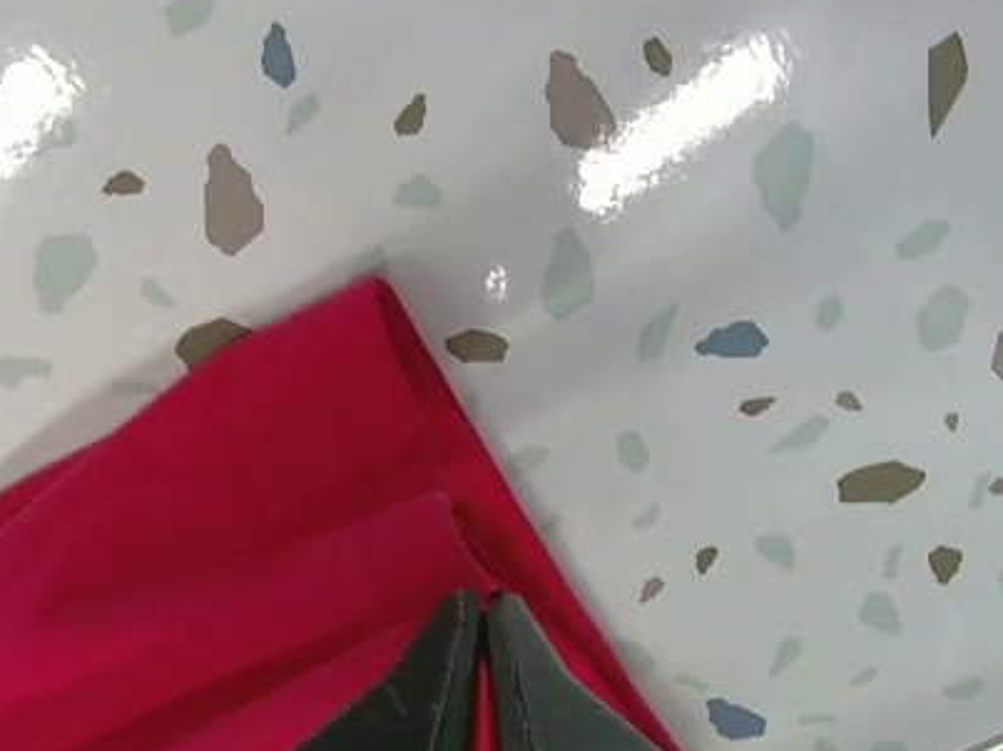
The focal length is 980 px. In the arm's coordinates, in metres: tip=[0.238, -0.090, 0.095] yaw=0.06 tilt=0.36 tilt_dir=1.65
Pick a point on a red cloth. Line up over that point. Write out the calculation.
Red cloth: pixel (175, 600)
Going straight down, the gripper lands at: (487, 383)
Offset right in the image ≈ -0.078 m
Offset up in the image ≈ -0.053 m
Image right, in the arm's axes = (cos(yaw), sin(yaw)) = (cos(0.06), sin(0.06)) = (0.998, 0.060)
Image up, in the arm's axes = (-sin(yaw), cos(yaw)) = (-0.060, 0.998)
Move = offset right × image right + offset up × image up = -0.078 × (0.998, 0.060) + (-0.053) × (-0.060, 0.998) = (-0.075, -0.058) m
Goal = tip + move = (0.238, -0.090) + (-0.075, -0.058) = (0.163, -0.148) m
Distance to move = √((-0.075)² + (-0.058)²) = 0.095 m
Lined up already (within 0.02 m)? 0.095 ≥ 0.02, so no
